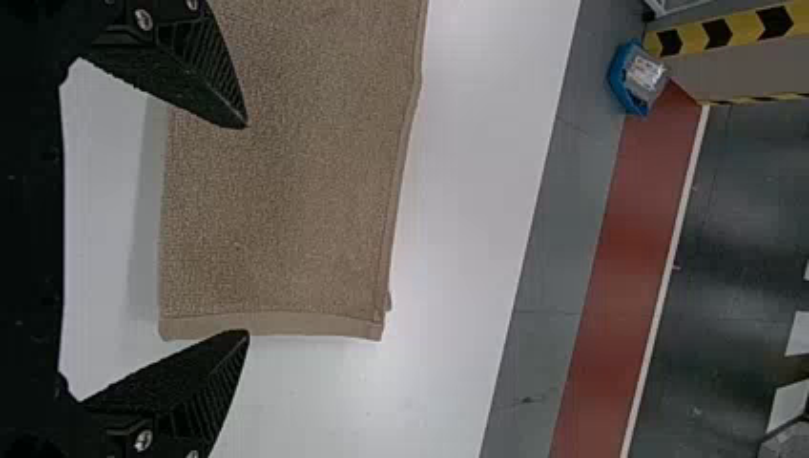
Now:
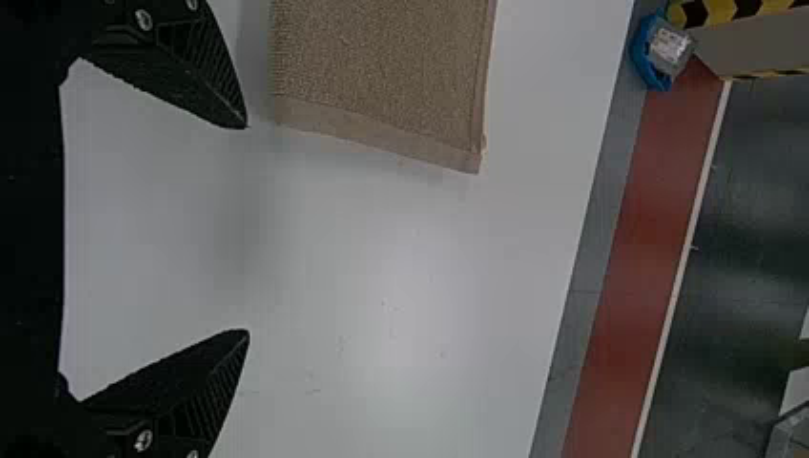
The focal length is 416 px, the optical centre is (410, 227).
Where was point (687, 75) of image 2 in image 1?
[664, 100]
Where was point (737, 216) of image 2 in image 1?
[719, 235]
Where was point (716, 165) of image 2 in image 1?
[697, 186]
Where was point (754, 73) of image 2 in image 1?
[731, 99]
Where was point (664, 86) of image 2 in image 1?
[642, 111]
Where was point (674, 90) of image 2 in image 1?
[652, 115]
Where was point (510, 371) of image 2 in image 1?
[442, 425]
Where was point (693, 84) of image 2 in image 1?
[671, 109]
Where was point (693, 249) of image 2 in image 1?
[675, 269]
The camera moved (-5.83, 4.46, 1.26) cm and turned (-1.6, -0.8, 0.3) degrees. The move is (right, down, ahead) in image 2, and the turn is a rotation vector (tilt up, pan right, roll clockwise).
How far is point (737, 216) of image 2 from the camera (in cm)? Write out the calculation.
In image 1: (719, 235)
Lens distortion: small
With the camera's turn undone = (719, 235) rotated by (1.6, 0.8, -0.3) degrees = (728, 222)
Shift in x = 728 - 737 = -9 px, too small to triangulate
Depth ≈ 303.2 cm
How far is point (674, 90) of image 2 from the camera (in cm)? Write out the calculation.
In image 1: (652, 115)
Lens distortion: small
With the camera's turn undone = (652, 115) rotated by (1.6, 0.8, -0.3) degrees = (661, 100)
Shift in x = 661 - 674 = -13 px
Pixels from centre = 661 - 410 = 251 px
Depth = (focal length * move right - pixels from centre * move ahead) / shift = (416 * (-5.83) - 251 * 1.26) / (-13) = (-2425.28 - 316.26) / (-13) = -2741.54 / (-13) = 210.9 cm
